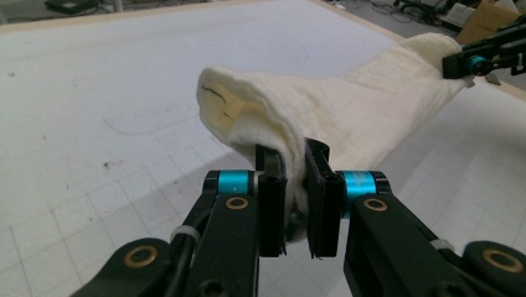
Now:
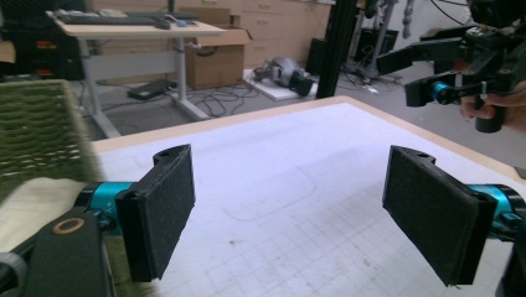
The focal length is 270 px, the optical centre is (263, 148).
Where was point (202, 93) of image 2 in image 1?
[145, 7]
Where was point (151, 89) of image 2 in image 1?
[79, 1]
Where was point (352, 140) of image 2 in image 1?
[304, 37]
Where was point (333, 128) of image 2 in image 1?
[281, 23]
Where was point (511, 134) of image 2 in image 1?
hidden
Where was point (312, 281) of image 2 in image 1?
hidden
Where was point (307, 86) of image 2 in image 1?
out of view
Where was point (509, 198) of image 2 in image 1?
on the gripper
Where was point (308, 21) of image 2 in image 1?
out of view
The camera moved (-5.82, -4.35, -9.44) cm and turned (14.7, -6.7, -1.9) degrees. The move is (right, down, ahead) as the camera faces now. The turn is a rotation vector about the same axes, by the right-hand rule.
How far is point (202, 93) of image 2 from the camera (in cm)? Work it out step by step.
Same point in image 1: (145, 7)
Lens distortion: small
Without the rotation = (145, 7) rotated by (-14.7, 6.7, 1.9) degrees = (193, 87)
Disparity in x = 193 − 202 = -9 px, too small to triangulate
Estimated depth ≈ 241.7 cm
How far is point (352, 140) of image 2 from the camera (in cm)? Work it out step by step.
Same point in image 1: (304, 37)
Lens distortion: small
Without the rotation = (304, 37) rotated by (-14.7, 6.7, 1.9) degrees = (336, 112)
Disparity in y = 112 − 140 = -28 px
Pixels from centre = 112 − 148 = -36 px
Depth = (focal length × move down − pixels from centre × move ahead) ÷ disparity = (270 × (-4.35) − (-36) × (-9.44)) ÷ (-28) = (-1174.5 − 339.84) ÷ (-28) = -1514.34 ÷ (-28) = 54.1 cm
